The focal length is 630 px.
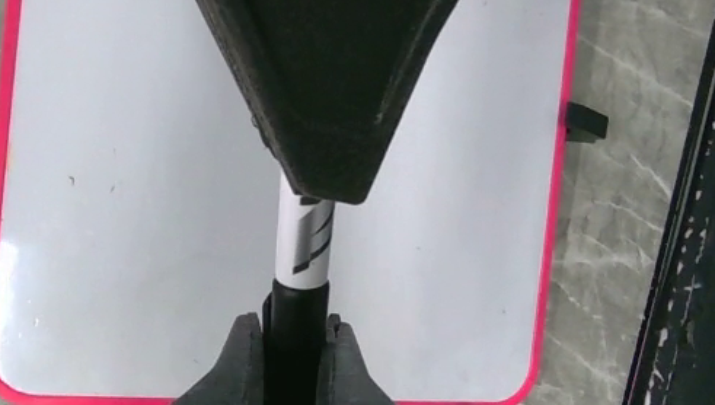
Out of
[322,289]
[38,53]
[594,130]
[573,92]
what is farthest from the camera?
[573,92]

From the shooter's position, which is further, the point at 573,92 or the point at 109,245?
the point at 573,92

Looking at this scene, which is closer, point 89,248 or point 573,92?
point 89,248

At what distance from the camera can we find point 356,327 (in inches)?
12.13

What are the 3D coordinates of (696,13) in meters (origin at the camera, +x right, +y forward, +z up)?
(0.196, 0.381, 0.108)

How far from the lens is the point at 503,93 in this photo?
0.343 m

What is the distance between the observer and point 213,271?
28.2cm

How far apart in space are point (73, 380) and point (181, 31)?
0.158 meters

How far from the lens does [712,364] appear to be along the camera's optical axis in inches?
13.56

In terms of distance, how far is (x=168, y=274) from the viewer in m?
0.274

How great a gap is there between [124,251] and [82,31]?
0.306 ft

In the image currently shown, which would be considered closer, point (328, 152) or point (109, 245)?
point (328, 152)

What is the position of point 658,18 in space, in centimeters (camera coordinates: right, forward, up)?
(17.6, 38.4, 10.7)

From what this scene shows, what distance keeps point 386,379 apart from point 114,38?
203 mm

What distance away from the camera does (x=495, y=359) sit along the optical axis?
0.339 m

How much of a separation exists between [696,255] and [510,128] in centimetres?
12.9

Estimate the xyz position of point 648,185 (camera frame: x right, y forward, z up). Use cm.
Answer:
(16.7, 36.8, 0.9)

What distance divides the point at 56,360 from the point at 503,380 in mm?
226

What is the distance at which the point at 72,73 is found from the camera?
262 mm

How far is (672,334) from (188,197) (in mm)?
272

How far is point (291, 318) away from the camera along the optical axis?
11.8 cm

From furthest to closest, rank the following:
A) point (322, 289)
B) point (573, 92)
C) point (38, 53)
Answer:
1. point (573, 92)
2. point (38, 53)
3. point (322, 289)

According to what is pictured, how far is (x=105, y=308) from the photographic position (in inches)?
10.36
